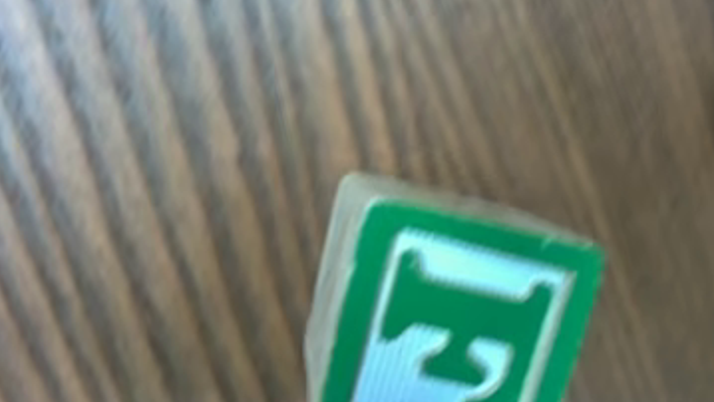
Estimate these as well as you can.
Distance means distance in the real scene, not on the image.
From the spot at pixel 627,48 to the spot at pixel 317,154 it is 53 mm.
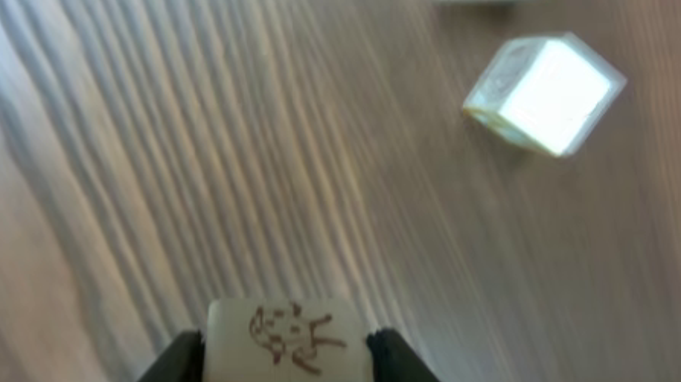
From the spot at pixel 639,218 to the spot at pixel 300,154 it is 154 mm.
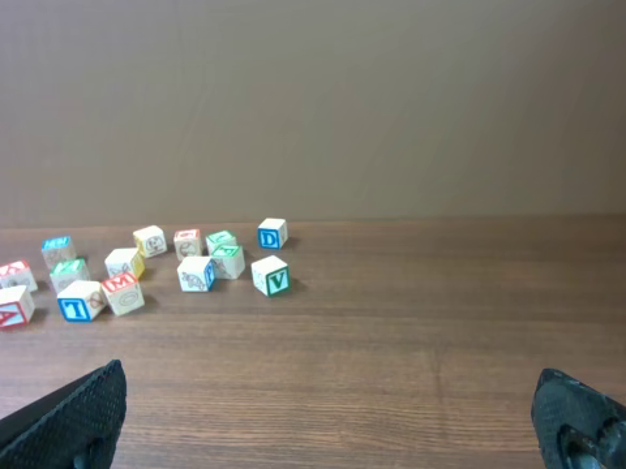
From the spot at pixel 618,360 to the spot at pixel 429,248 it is 239 mm.
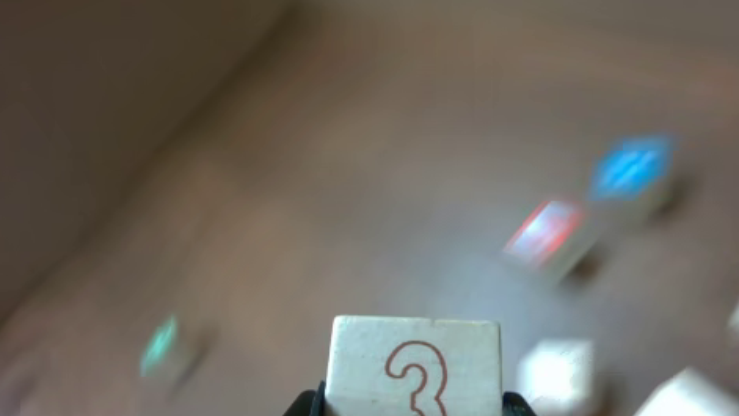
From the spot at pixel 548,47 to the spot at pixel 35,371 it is 669 mm.
